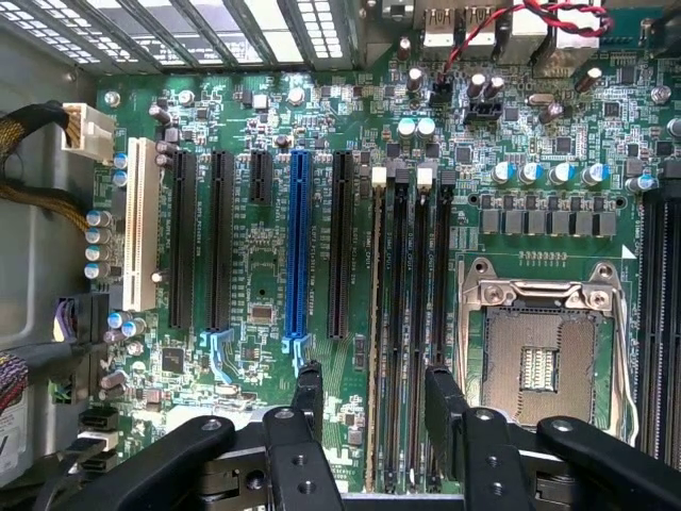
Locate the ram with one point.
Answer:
(374, 319)

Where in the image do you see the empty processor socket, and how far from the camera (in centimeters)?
(537, 356), 19.6 centimeters

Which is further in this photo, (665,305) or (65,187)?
(65,187)

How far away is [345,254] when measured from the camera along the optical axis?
0.670 ft

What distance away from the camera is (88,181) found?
0.224 m

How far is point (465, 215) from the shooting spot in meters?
0.201

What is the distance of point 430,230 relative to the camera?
0.663ft

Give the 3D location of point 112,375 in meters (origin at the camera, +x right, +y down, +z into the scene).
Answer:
(-0.118, 0.059, 0.215)

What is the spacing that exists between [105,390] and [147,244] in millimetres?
78

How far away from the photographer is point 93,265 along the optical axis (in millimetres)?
215

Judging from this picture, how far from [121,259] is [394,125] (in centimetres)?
15.8

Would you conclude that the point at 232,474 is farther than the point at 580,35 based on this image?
No

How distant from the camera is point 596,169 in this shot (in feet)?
0.611

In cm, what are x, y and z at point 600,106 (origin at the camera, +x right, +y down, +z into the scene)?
(12.2, -7.2, 19.4)

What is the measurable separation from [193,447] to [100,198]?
0.179 m

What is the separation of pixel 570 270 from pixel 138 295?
20.8cm

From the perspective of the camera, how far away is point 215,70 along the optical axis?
21.5 centimetres

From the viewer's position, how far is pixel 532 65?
0.196 meters

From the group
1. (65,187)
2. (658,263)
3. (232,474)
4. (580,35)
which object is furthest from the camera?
(65,187)

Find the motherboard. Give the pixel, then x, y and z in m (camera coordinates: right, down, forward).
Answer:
[255,267], at (-0.043, 0.004, 0.214)
